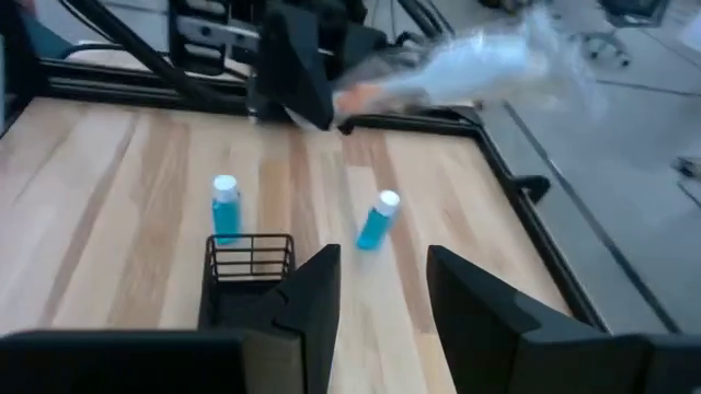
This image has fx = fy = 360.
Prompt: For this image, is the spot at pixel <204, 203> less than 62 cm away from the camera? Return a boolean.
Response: true

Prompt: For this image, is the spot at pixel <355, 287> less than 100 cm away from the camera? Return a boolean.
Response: true

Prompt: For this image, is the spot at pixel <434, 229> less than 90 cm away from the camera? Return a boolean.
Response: true

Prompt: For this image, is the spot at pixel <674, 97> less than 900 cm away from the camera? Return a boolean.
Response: true

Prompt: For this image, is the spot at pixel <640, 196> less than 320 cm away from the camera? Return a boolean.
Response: true

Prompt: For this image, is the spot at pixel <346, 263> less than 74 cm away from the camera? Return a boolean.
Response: true

